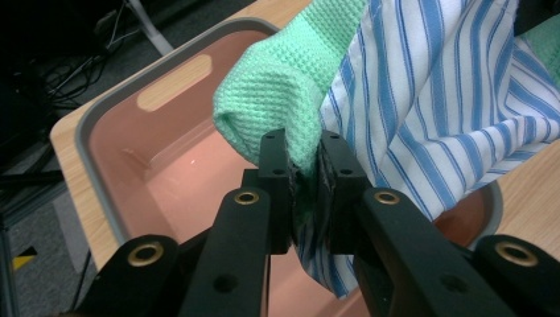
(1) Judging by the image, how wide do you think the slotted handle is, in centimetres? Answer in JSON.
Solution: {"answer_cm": 2.2}
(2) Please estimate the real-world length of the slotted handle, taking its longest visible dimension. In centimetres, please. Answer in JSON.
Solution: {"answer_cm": 8.5}
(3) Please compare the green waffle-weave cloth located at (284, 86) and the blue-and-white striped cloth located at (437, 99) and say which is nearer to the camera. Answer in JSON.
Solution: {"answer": "green waffle-weave cloth"}
